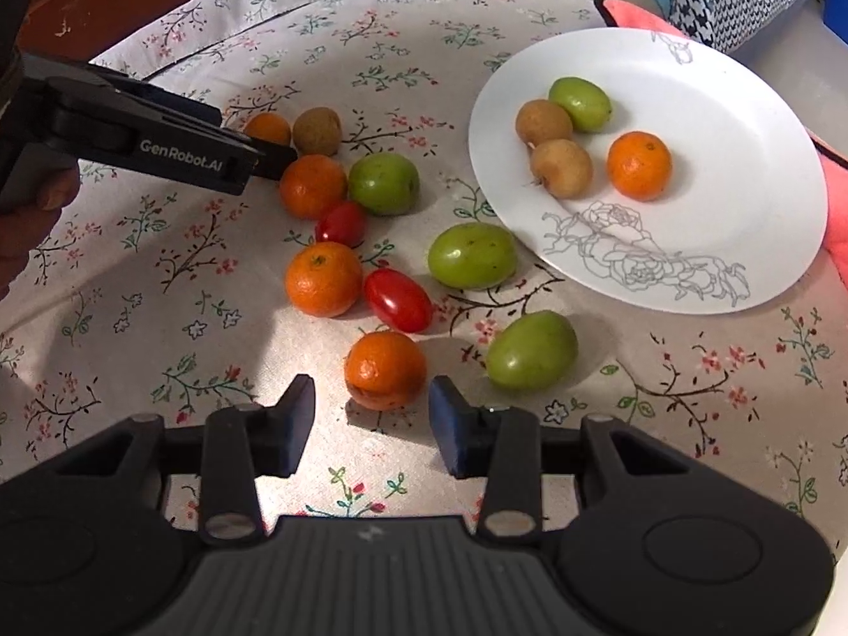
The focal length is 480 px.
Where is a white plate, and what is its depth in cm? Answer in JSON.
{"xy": [735, 229], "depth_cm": 17.5}
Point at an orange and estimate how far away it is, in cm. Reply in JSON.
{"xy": [384, 365], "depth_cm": 16.1}
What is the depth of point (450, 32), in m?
0.319
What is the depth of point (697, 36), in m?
0.365
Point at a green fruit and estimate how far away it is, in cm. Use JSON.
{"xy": [529, 356], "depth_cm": 15.6}
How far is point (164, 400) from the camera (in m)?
0.193
